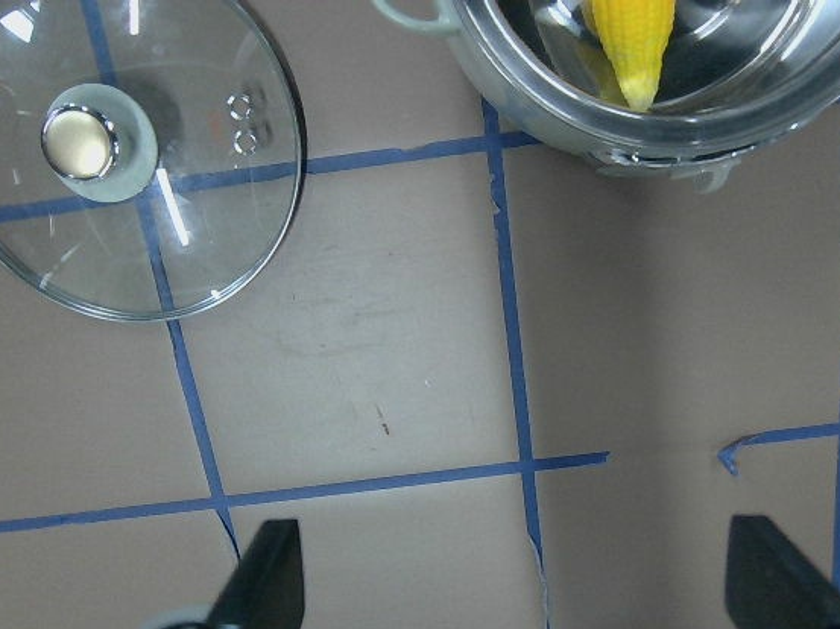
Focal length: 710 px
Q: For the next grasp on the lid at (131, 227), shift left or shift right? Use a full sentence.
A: Relative to the gripper, the lid at (131, 227) is on the left.
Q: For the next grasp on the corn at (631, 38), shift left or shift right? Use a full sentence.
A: Relative to the gripper, the corn at (631, 38) is on the right.
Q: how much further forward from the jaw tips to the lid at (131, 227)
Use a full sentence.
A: The forward distance from the fingertips along the tool axis to the lid at (131, 227) is 342 mm.
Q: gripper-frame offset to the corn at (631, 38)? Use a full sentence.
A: You'd move 72 mm to the right, 161 mm up and 256 mm forward.
